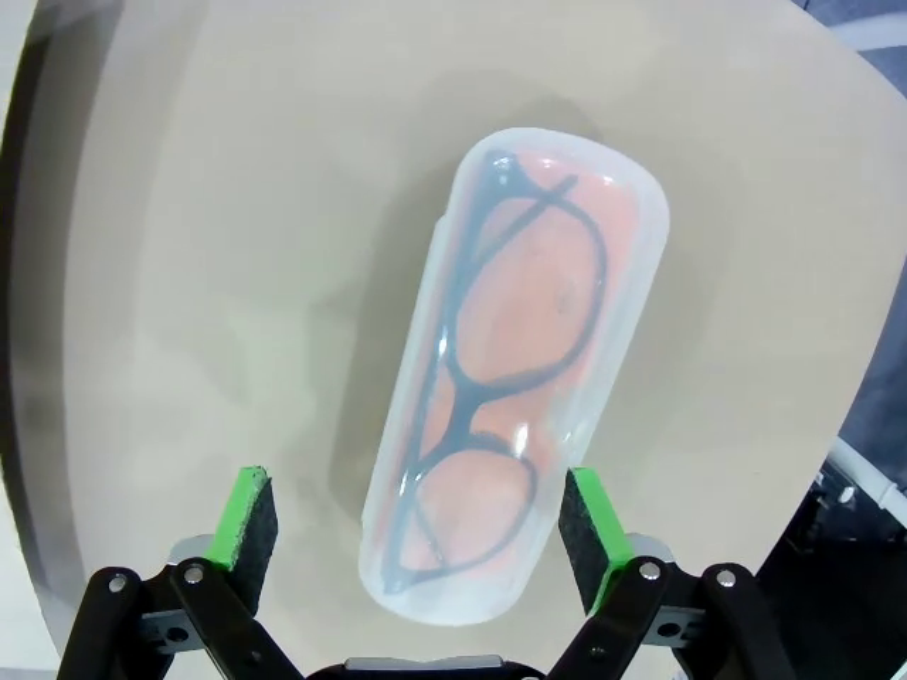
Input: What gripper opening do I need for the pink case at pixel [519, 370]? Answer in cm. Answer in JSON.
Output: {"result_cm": 7.0}
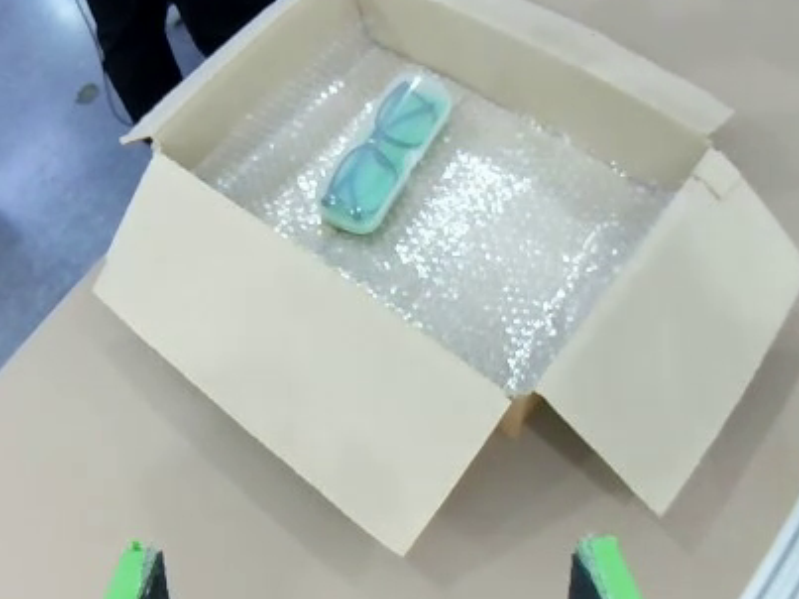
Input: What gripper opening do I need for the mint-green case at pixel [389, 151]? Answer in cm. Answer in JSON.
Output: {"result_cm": 5.0}
